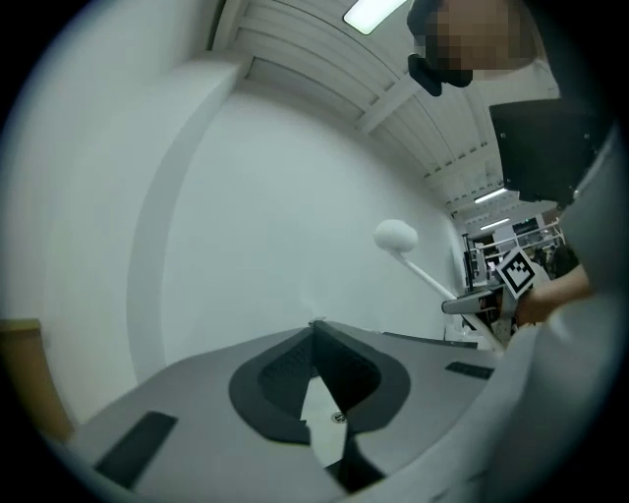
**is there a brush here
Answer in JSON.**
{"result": true}

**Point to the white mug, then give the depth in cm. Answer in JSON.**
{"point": null, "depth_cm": null}

